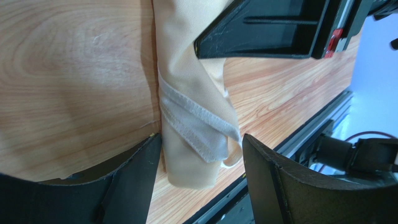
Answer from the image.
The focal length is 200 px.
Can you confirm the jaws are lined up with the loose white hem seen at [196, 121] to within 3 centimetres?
Yes

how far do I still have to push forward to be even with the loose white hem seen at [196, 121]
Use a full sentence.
For the fingertips to be even with the loose white hem seen at [196, 121], the arm must advance 0.7 centimetres.

